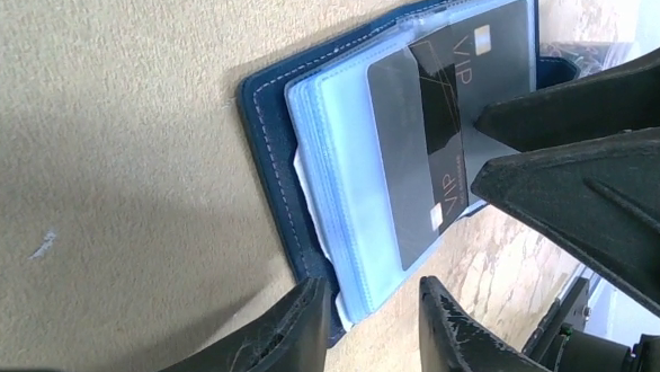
(1) How far apart sideways are the gripper tips and the black VIP card located at 462,69, and in what direction, in millimeters?
Solution: 34 mm to the right
(2) Robot self-check: advance 40 mm in gripper direction; still short of the black VIP card located at 462,69?
Solution: yes
